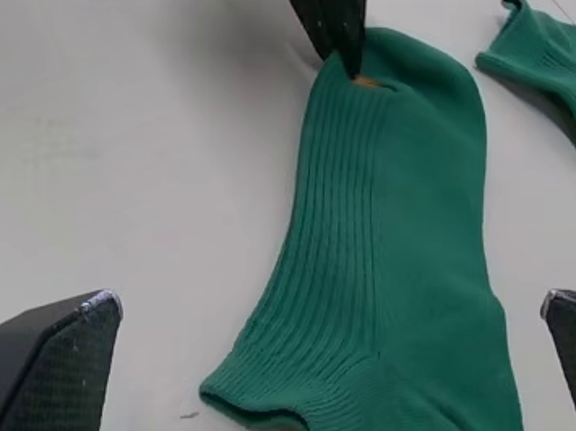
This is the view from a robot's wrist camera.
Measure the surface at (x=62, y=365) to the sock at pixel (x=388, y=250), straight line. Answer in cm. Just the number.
17.5
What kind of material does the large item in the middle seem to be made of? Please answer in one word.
Fabric
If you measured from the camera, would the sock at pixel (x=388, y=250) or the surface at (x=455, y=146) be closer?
sock at pixel (x=388, y=250)
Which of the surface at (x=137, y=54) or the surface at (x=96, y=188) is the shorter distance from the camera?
surface at (x=96, y=188)
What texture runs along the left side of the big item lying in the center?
Ribbed, with raised parallel lines
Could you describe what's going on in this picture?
A green sock lies on a pale, lightly marked surface, with a dark tool or gripper tip touching it near the top. Part of another green knit item shows in the upper right corner. Dark gripper fingers poke in from the left and right edges.
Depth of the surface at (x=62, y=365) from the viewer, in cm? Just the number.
7.8
